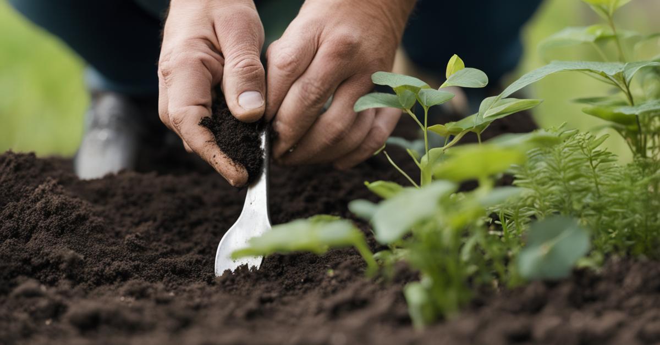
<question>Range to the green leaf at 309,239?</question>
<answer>44.6 cm</answer>
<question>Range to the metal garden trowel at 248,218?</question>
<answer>65.1 cm</answer>
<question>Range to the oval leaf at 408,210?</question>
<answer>43.1 cm</answer>
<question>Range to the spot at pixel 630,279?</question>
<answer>50.3 cm</answer>
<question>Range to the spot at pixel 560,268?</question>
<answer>46.1 cm</answer>
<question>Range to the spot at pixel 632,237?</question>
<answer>54.0 cm</answer>
